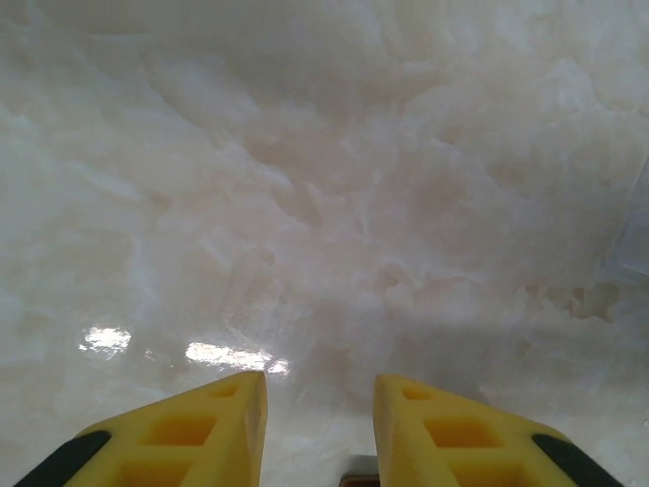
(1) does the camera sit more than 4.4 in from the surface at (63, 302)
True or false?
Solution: true
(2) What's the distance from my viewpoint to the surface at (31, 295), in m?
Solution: About 0.175 m from the camera.
